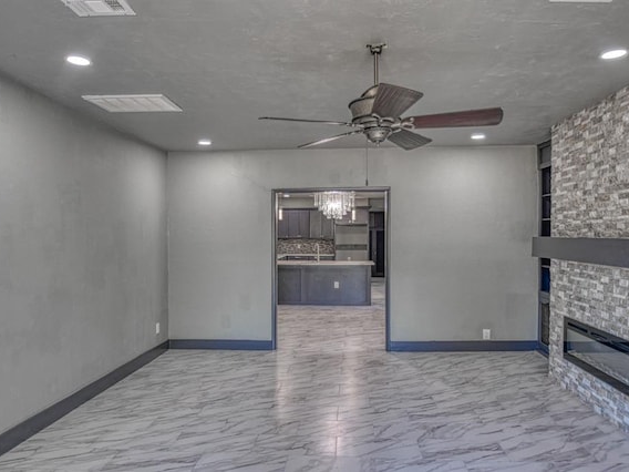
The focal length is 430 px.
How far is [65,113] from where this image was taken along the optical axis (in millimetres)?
3706

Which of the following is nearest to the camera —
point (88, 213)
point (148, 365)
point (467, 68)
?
point (467, 68)

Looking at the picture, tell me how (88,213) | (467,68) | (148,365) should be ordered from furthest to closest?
(148,365)
(88,213)
(467,68)

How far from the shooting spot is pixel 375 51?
99.9 inches

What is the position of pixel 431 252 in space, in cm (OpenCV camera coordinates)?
(149, 20, 550)

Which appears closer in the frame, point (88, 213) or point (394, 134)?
point (394, 134)

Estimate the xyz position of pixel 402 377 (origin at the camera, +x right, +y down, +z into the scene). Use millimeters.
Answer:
(921, 1474, 4520)

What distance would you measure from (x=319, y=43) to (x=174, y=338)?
14.7ft

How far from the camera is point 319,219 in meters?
12.4

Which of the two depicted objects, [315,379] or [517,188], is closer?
[315,379]

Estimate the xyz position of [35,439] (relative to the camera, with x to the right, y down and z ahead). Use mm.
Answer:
(-2051, 1497, 3224)

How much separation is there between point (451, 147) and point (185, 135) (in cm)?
322

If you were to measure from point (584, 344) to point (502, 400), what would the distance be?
873 millimetres

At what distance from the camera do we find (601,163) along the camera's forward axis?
3511 mm

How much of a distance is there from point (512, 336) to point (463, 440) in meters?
2.71

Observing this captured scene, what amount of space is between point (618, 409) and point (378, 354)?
2623 millimetres

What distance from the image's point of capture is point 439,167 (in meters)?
5.49

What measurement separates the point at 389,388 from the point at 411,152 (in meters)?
2.89

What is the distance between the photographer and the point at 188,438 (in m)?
3.22

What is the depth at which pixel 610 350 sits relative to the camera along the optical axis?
344 centimetres

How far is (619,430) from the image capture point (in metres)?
3.26

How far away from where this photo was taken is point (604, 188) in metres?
3.48

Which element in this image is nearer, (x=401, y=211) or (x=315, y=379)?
(x=315, y=379)
